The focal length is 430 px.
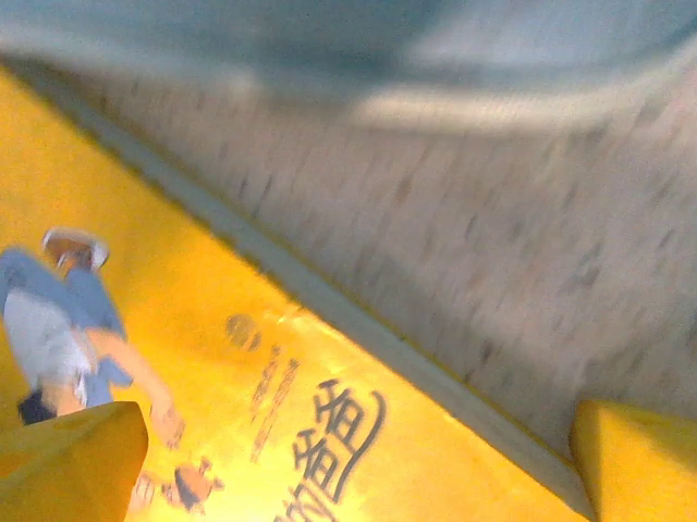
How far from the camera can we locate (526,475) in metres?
0.089

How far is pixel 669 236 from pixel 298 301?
0.255 ft

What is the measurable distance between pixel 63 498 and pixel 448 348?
80mm

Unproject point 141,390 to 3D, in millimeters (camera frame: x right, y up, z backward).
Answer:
(-60, -36, -121)

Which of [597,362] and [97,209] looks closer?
[597,362]

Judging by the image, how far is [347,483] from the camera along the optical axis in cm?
10.3

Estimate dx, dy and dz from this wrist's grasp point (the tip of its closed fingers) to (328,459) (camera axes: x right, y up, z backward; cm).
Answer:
(-0.7, -1.3, -1.1)

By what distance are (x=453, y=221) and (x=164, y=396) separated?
3.58 inches

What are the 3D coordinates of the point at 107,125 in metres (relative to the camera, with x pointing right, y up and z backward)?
(-0.066, 0.038, -0.116)

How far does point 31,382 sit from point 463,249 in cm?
14.3

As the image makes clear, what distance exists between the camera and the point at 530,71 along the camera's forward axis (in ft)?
0.272

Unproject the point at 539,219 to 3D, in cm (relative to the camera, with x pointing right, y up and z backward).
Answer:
(4.0, 1.0, -9.0)

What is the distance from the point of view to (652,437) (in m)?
0.071

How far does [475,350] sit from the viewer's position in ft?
0.330

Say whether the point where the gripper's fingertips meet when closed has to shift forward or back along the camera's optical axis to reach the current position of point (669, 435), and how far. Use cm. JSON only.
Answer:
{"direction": "back", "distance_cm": 2.1}

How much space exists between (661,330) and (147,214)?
0.121 m

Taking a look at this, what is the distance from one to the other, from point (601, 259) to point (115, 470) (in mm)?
107

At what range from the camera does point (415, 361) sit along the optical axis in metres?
0.101

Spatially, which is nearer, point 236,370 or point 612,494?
point 612,494

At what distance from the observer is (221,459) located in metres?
0.115

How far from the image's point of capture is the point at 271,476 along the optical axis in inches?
4.33

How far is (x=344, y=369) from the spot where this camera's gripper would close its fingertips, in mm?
12

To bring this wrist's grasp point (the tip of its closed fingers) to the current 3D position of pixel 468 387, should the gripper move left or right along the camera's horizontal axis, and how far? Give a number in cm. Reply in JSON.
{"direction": "right", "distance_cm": 2.7}

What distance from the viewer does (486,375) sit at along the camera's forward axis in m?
0.101

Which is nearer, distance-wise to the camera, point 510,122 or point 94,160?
point 510,122
